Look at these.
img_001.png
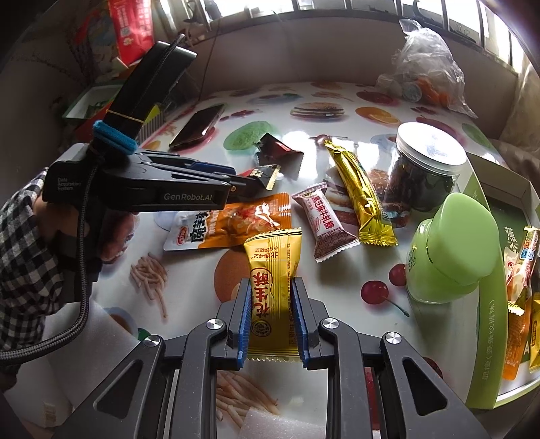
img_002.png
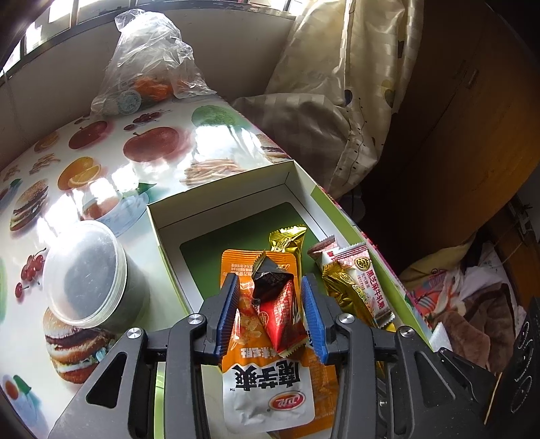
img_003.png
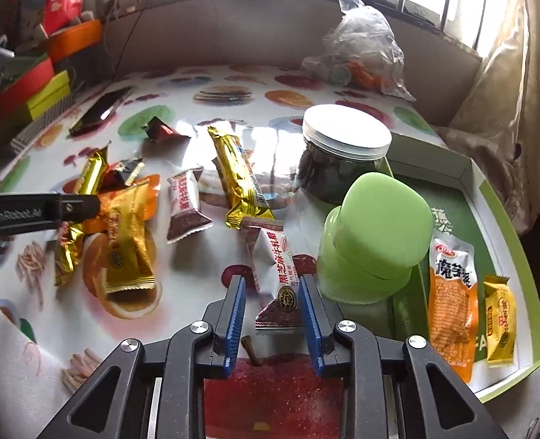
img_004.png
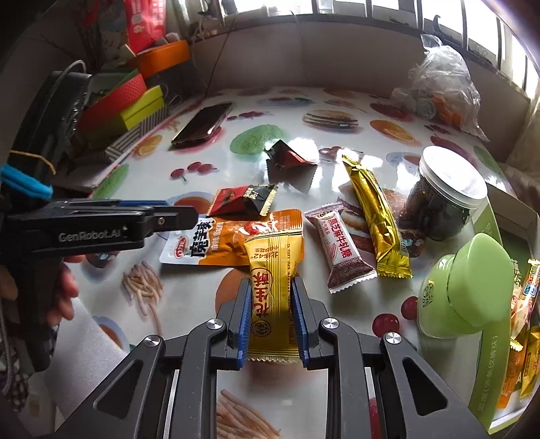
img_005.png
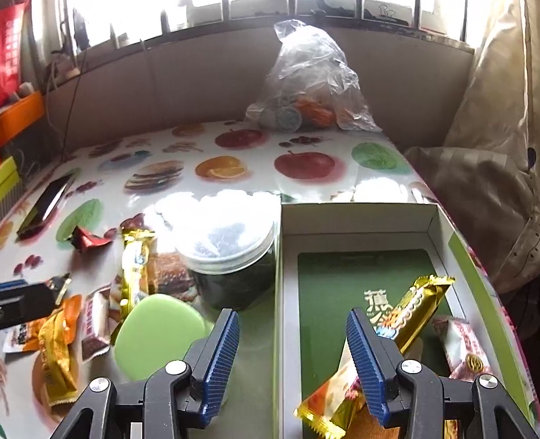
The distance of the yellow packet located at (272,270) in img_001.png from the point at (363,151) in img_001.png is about 19.4 cm.
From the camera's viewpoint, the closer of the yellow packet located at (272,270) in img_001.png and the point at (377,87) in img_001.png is the yellow packet located at (272,270) in img_001.png.
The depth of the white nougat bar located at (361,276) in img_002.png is 14.3 cm.
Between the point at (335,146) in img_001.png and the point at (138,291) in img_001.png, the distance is 24.9 cm.
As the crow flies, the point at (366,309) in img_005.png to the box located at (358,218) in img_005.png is 8.3 cm.
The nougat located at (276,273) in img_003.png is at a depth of 11.3 cm.
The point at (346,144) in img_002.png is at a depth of 49.4 cm.
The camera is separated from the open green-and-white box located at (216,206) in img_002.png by 18.5 cm.
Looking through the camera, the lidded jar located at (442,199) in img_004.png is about 11.7 cm away.
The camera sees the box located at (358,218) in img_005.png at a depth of 22.8 cm.
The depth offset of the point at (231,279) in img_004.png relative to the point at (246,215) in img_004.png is -3.4 cm.
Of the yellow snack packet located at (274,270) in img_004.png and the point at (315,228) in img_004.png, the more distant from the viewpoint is the point at (315,228) in img_004.png.
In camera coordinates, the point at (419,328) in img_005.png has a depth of 13.8 cm.
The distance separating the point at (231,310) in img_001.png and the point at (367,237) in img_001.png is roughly 10.4 cm.
